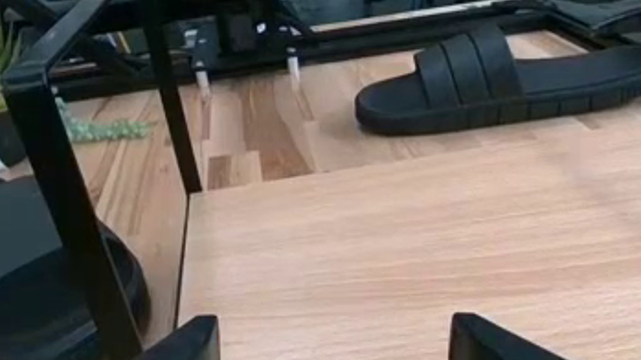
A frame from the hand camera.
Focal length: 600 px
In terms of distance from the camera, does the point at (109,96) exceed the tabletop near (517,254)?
Yes.
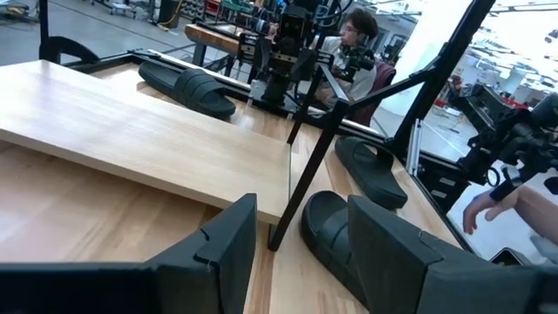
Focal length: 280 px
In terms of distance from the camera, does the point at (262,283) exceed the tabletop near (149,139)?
No.
